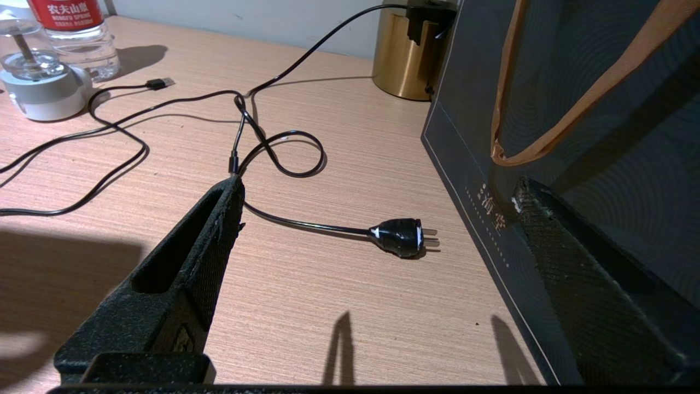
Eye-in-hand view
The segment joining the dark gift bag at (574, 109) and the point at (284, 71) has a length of 421 mm.
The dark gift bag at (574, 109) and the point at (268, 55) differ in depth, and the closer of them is the dark gift bag at (574, 109).
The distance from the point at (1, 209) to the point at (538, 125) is 424 mm.
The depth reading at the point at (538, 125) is 239 mm.
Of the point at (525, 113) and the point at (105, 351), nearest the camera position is the point at (105, 351).
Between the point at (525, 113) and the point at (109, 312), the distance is 264 mm.
